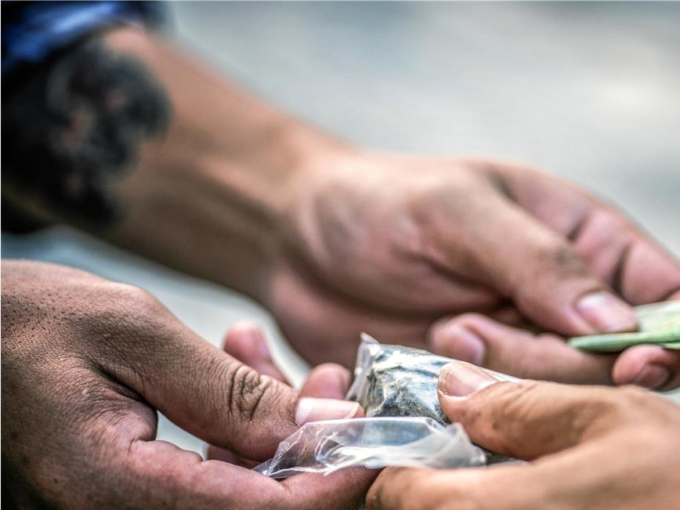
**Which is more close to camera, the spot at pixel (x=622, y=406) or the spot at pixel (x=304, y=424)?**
spot at pixel (x=622, y=406)

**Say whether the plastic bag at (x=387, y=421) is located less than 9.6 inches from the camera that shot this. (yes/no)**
no

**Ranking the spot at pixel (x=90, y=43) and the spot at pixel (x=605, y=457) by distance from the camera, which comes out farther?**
spot at pixel (x=90, y=43)

